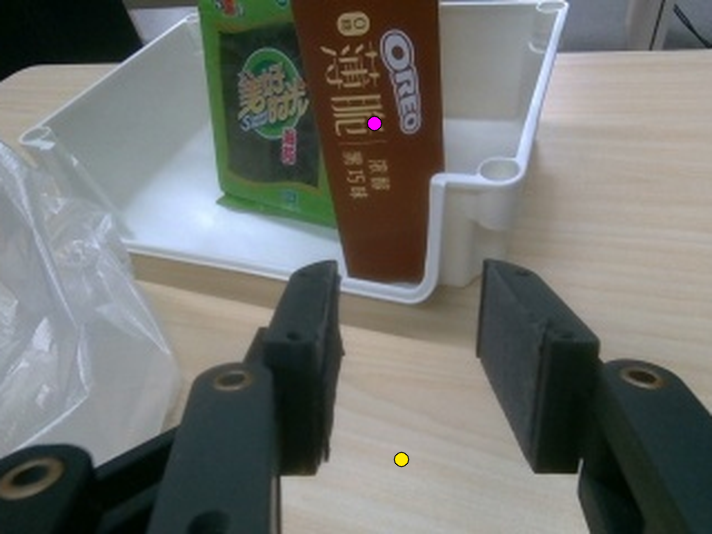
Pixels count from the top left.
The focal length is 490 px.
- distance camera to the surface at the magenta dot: 20.0 centimeters.
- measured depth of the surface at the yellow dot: 20.2 centimeters.
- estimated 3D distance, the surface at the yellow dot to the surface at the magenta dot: 14.1 centimeters.
